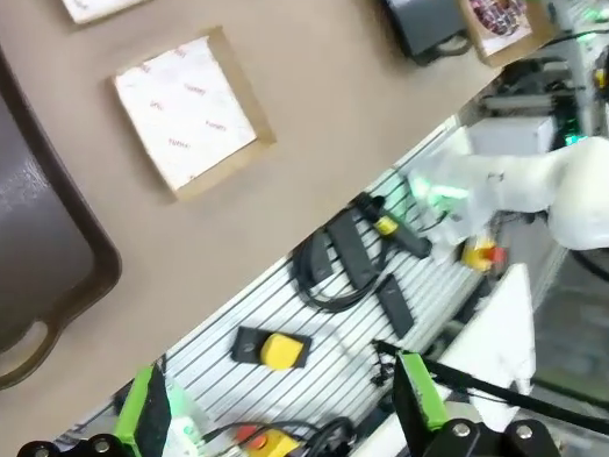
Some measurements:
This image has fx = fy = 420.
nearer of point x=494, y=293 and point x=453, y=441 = point x=453, y=441
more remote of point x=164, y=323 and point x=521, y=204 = point x=521, y=204
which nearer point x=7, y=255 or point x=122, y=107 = point x=7, y=255
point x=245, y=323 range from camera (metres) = 0.656
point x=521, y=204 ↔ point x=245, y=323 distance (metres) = 0.563
